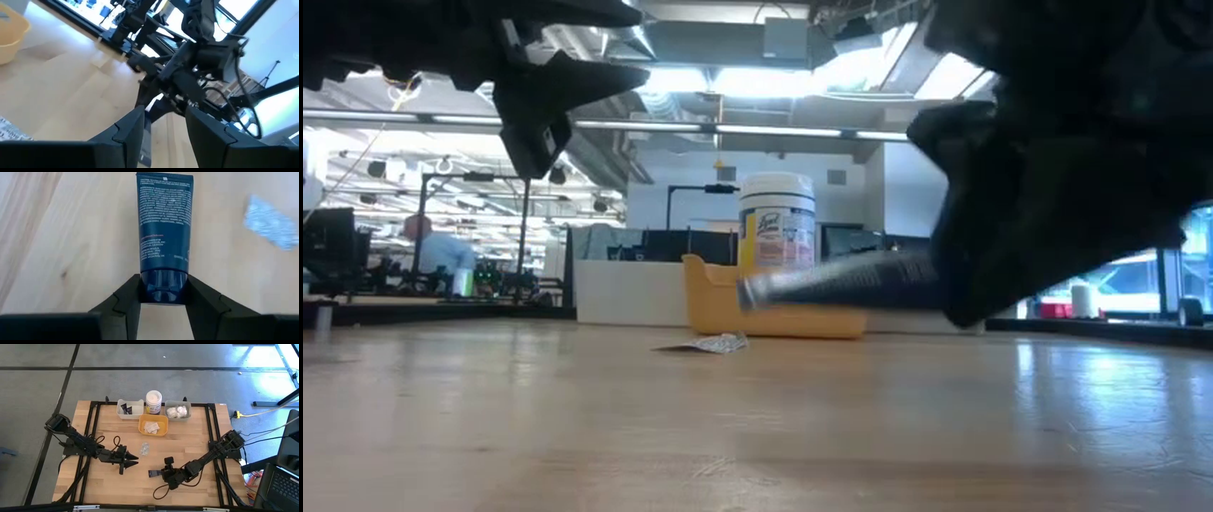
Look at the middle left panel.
Of the pair pixel <141, 185> and pixel <92, 281>, the one farther out is pixel <92, 281>.
Seen from the camera, the small dark blue plastic tube at <163, 226> lies at a depth of 4 in.
As for pixel <168, 181> and pixel <176, 333>, the farther away is pixel <176, 333>.
Comparing pixel <202, 324> and pixel <80, 303>, the more distant object is pixel <80, 303>.
